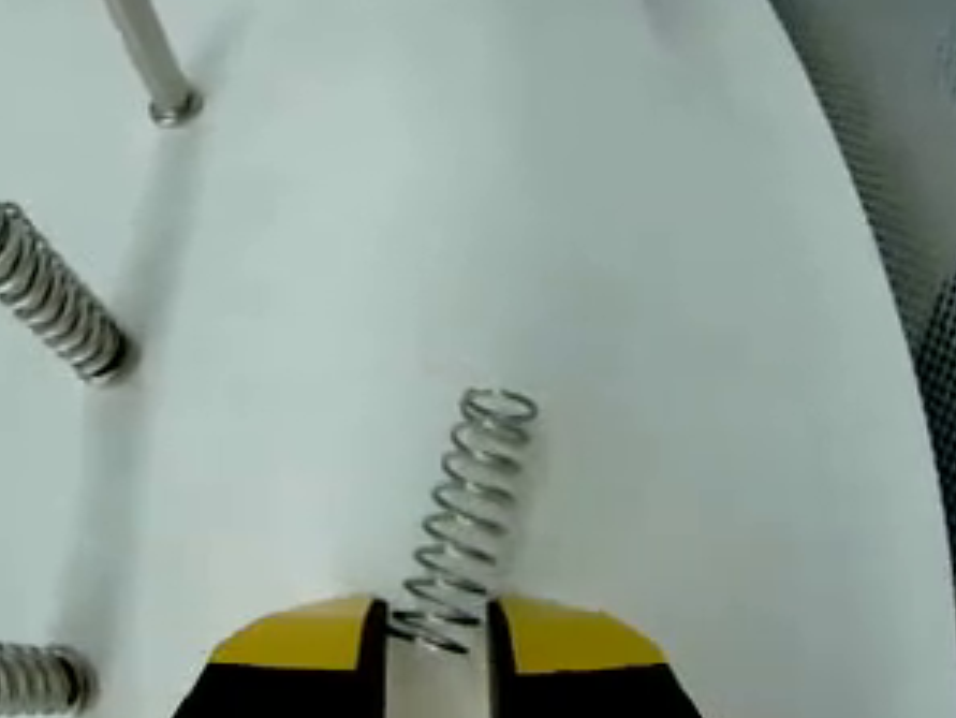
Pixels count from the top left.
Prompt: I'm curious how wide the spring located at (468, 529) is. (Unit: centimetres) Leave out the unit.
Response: 1.6

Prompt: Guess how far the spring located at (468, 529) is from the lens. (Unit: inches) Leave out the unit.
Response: 5.1

